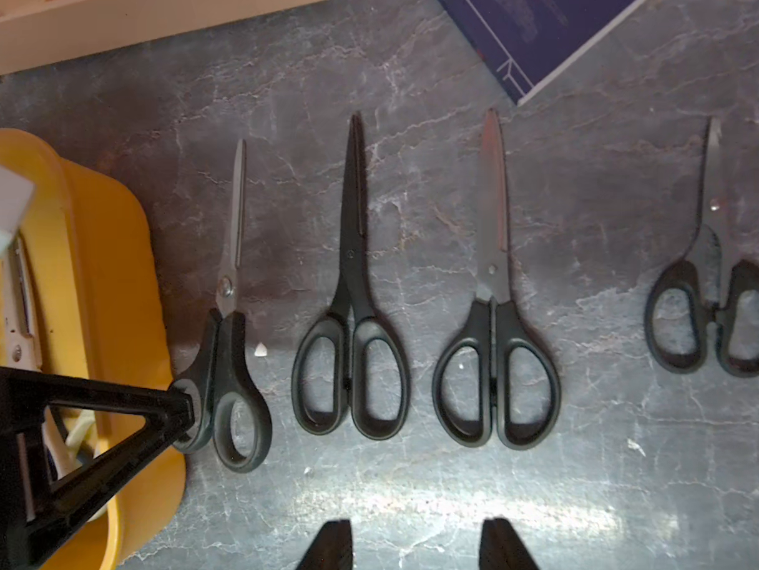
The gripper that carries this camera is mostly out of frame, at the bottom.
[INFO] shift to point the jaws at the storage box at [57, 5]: left: 20.5 centimetres and up: 12.6 centimetres
